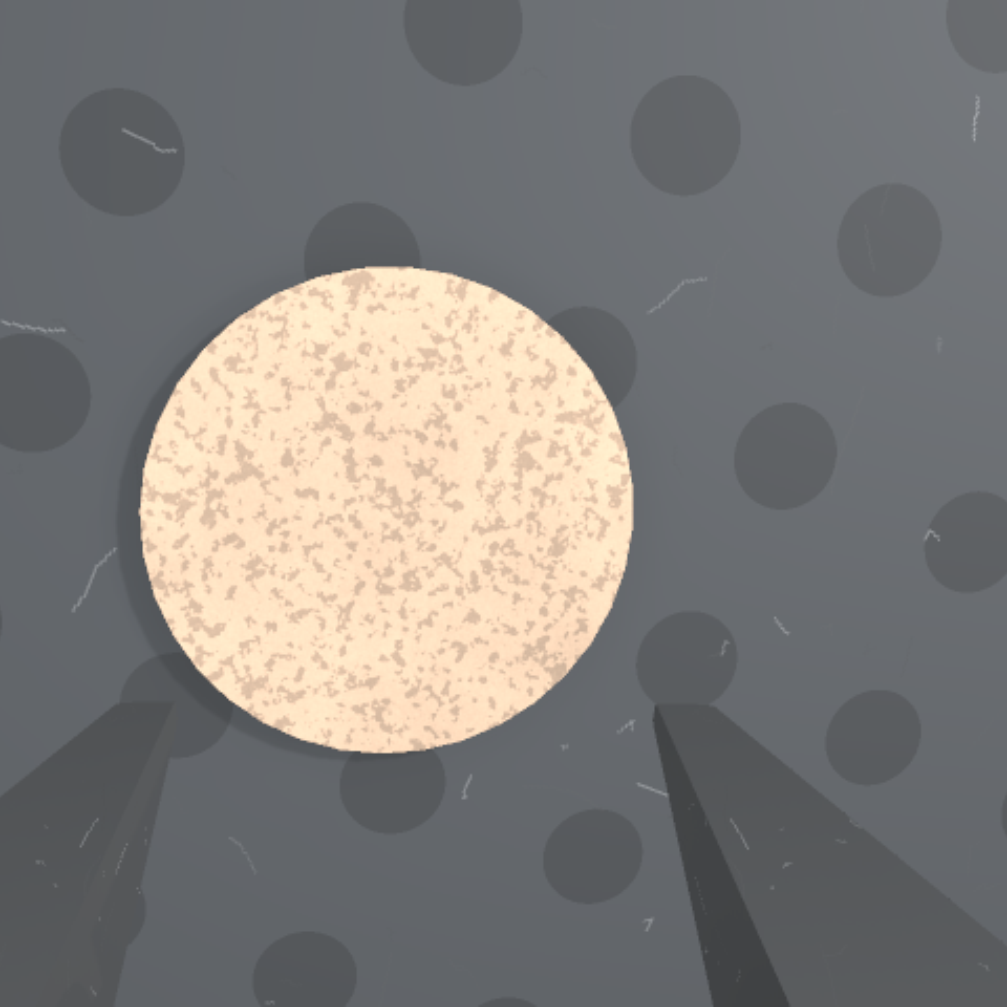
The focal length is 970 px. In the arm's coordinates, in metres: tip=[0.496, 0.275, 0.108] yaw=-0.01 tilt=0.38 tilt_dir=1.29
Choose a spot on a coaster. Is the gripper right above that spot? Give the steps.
Coaster: at (387, 510)
Going straight down, the gripper lands at: (385, 599)
Gap right in the image ≈ 0.001 m
Gap up in the image ≈ 0.020 m
Image right, in the arm's axes = (cos(yaw), sin(yaw)) = (cos(-0.01), sin(-0.01)) = (1.000, -0.010)
Image up, in the arm's axes = (-sin(yaw), cos(yaw)) = (0.010, 1.000)
Move = gap right × image right + gap up × image up = 0.001 × (1.000, -0.010) + 0.020 × (0.010, 1.000) = (0.001, 0.020) m
Target = tip + move = (0.496, 0.275) + (0.001, 0.020) = (0.497, 0.295) m
Distance to move = √(0.001² + 0.020²) = 0.02002 m
Lined up (within 0.02 m)? 0.02002 ≥ 0.02, so no
